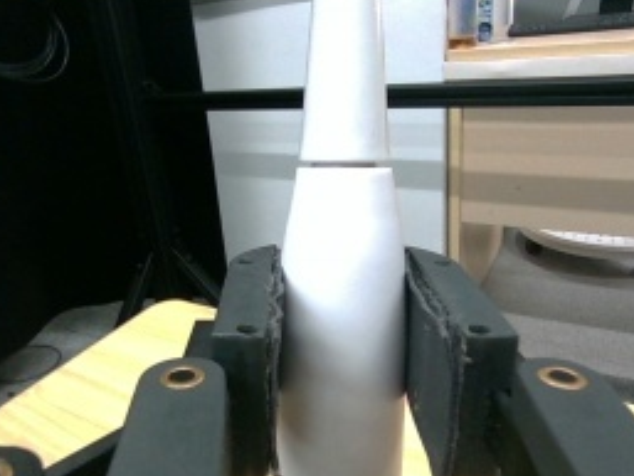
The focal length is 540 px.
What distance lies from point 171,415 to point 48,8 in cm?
148.5

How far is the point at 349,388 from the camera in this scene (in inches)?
3.69

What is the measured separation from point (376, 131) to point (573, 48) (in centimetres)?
120.4

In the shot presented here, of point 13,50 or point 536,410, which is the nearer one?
point 536,410

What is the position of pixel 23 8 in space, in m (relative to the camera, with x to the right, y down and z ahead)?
(-0.688, -0.537, 1.239)

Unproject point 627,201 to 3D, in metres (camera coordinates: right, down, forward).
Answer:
(0.687, -0.081, 1.219)

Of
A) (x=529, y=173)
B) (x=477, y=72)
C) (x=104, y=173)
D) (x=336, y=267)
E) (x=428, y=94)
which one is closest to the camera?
(x=336, y=267)

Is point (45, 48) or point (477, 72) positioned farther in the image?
point (45, 48)

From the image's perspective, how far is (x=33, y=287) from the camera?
1.344 metres

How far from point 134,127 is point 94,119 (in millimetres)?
193

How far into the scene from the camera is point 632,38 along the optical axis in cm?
113.0

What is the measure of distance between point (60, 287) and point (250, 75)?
2.568 feet

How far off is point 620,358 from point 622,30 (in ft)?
2.565

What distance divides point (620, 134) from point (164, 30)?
1059 mm

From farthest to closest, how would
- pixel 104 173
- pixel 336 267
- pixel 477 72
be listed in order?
pixel 104 173, pixel 477 72, pixel 336 267

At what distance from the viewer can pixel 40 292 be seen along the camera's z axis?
1365 millimetres

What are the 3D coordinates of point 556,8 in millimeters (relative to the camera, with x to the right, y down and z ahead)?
(809, -777, 1881)

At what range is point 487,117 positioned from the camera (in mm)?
1283

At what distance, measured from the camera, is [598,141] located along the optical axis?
119.8 cm

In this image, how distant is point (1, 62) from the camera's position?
121.1 cm

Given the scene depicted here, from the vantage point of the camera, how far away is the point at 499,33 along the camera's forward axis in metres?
1.406

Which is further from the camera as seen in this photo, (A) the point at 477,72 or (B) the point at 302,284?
(A) the point at 477,72

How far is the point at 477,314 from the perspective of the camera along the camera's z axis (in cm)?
8.0
